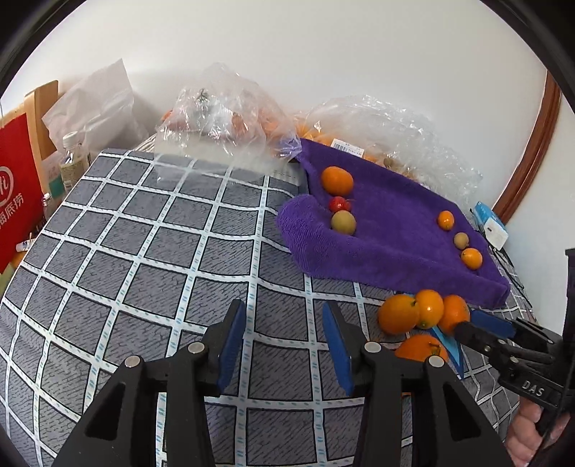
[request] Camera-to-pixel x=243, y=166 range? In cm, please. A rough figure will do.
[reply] 24
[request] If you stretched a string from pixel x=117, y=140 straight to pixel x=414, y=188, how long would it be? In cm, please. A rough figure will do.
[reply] 55
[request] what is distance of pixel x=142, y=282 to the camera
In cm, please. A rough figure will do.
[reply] 12
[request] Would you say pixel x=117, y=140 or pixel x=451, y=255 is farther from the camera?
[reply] pixel x=117, y=140
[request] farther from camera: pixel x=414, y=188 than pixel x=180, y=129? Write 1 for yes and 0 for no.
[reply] 1
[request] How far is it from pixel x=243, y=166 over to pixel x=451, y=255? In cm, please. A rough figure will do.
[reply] 30
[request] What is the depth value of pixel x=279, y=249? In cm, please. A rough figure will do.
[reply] 17
